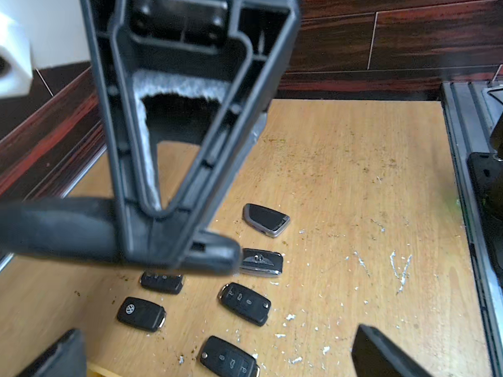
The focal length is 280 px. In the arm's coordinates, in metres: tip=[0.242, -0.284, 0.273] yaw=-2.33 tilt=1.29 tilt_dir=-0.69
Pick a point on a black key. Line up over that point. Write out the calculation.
Black key: at (158, 284)
Where the gripper would land: below the image
Gap right in the image ≈ -0.141 m
Gap up in the image ≈ 0.164 m
Image right, in the arm's axes = (cos(yaw), sin(yaw)) = (cos(-2.33), sin(-2.33)) = (-0.688, -0.725)
Image up, in the arm's axes = (-sin(yaw), cos(yaw)) = (0.725, -0.688)
Move = gap right · image right + gap up · image up = -0.141 · (-0.688, -0.725) + 0.164 · (0.725, -0.688) = (0.216, -0.011) m
Target = tip + move = (0.242, -0.284) + (0.216, -0.011) = (0.458, -0.295) m
Distance to move = √(0.216² + (-0.011)²) = 0.216 m
Lined up to begin with (within 0.02 m)? 0.216 ≥ 0.02, so no
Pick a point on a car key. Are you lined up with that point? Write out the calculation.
Car key: at (224, 358)
Where the gripper would land: below the image
Gap right in the image ≈ -0.048 m
Gap up in the image ≈ 0.069 m
Image right, in the arm's axes = (cos(yaw), sin(yaw)) = (cos(-2.33), sin(-2.33)) = (-0.688, -0.725)
Image up, in the arm's axes = (-sin(yaw), cos(yaw)) = (0.725, -0.688)
Move = gap right · image right + gap up · image up = -0.048 · (-0.688, -0.725) + 0.069 · (0.725, -0.688) = (0.083, -0.013) m
Target = tip + move = (0.242, -0.284) + (0.083, -0.013) = (0.325, -0.297) m
Distance to move = √(0.083² + (-0.013)²) = 0.084 m
Lined up (within 0.02 m)? 0.084 ≥ 0.02, so no
